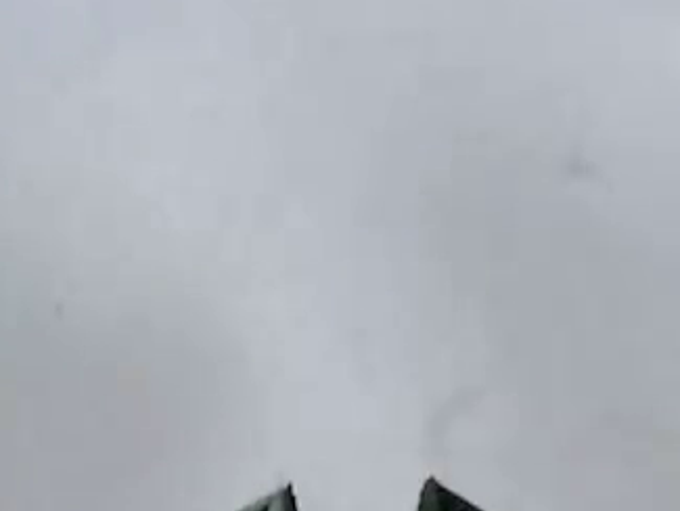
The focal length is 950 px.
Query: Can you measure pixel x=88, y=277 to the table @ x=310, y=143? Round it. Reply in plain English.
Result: The real-world distance between pixel x=88, y=277 and the table @ x=310, y=143 is approximately 0.05 meters.
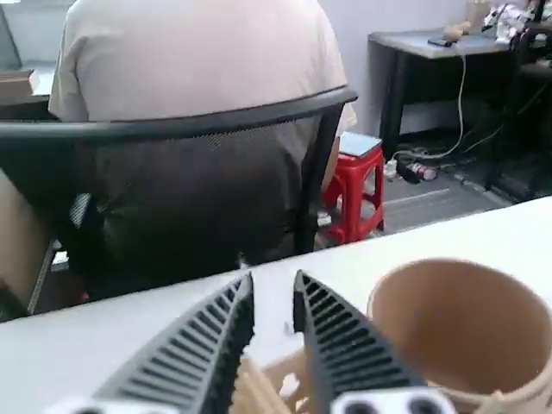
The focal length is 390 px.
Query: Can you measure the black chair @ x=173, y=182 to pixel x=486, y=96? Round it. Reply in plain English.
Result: The real-world distance between the black chair @ x=173, y=182 and pixel x=486, y=96 is approximately 1.95 meters.
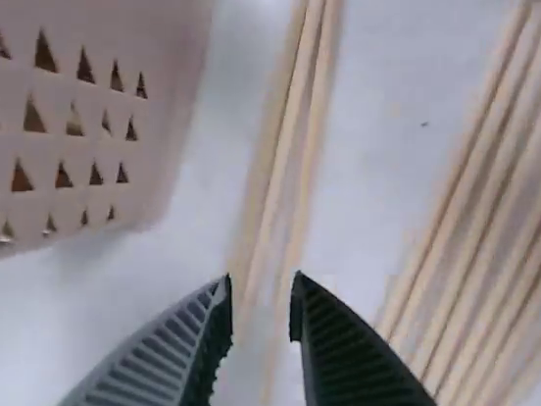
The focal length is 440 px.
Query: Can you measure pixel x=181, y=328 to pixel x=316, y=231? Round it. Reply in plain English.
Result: The real-world distance between pixel x=181, y=328 and pixel x=316, y=231 is approximately 0.09 meters.
